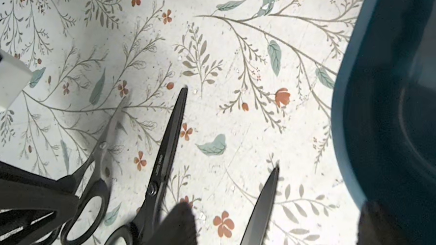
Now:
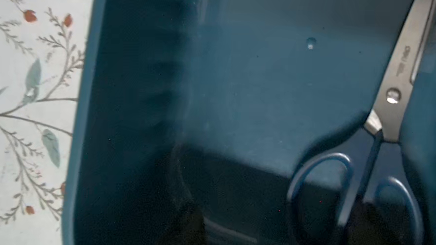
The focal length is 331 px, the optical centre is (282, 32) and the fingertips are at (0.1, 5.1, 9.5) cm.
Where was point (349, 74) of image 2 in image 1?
out of view
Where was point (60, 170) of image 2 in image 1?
[278, 78]
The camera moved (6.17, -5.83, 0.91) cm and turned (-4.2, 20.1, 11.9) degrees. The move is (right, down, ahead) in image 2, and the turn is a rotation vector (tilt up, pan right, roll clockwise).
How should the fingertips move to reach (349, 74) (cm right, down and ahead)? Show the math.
Match in image 1: out of view, so can't triangulate
Depth by eye ~ 17.7 cm
Right of the camera = (x - centre x) * depth / focal length = (349 - 282) * 17.7 / 331 = 3.6 cm
Down from the camera = (y - centre y) * depth / focal length = (74 - 32) * 17.7 / 331 = 2.2 cm
Offset = (right, down, depth) - fingertips = (3.6, 2.2, 17.7) - (0.1, 5.1, 9.5) = (3.5, -2.9, 8.2) cm
Between the fingers? no
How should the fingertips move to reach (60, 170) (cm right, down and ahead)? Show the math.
Match in image 1: (278, 78)
Lens distortion: small
With the camera's turn undone = (278, 78) rotated by (4.2, -20.1, -11.9) degrees = (166, 68)
Parallax in x = 166 - 60 = 106 px
Pixels from centre = 166 - 282 = -116 px
Depth = (focal length * move right - pixels from centre * move ahead) / parallax = (331 * 6.17 - (-116) * 0.91) / 106 = (2042.27 - (-105.56)) / 106 = 2147.83 / 106 = 20.3 cm
Right of the camera ~ -13.6 cm
Down from the camera ~ 7.9 cm
Offset = (right, down, depth) - fingertips = (-13.6, 7.9, 20.3) - (0.1, 5.1, 9.5) = (-13.7, 2.8, 10.8) cm
Between the fingers? no
